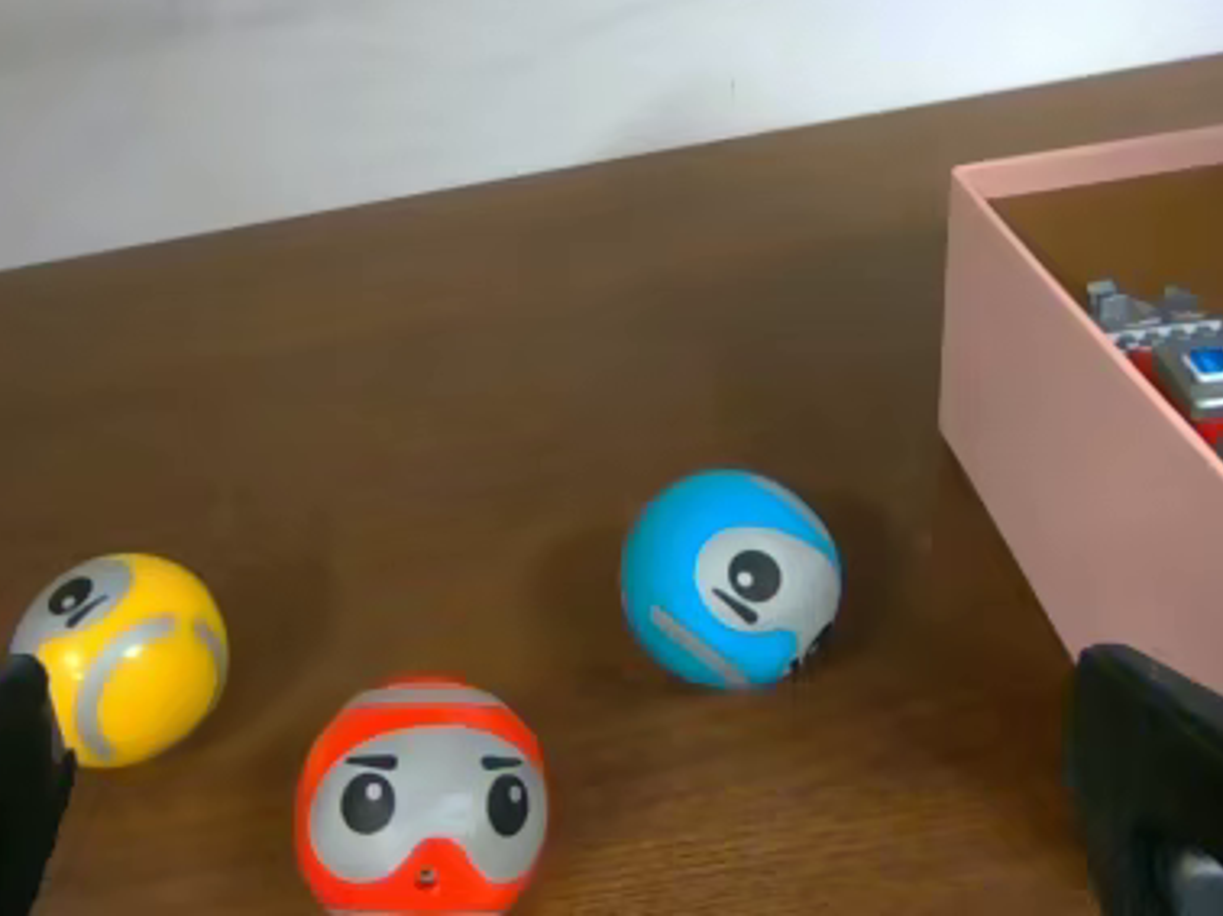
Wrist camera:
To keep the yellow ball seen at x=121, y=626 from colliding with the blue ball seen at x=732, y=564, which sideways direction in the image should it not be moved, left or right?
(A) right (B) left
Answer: (A) right
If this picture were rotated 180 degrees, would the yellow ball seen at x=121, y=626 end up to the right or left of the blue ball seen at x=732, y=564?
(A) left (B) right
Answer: (B) right
